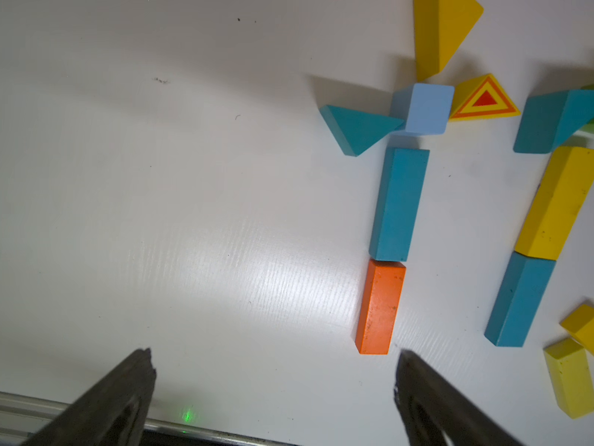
[request] In which lateral direction, left or right, does the orange bar at (385,273) sit relative to the gripper?
[reply] That's right.
[request] In which direction and by how much should the end effector translate sideways to align with the yellow bar at (565,356)?
[reply] Maybe 11.8 in to the right.
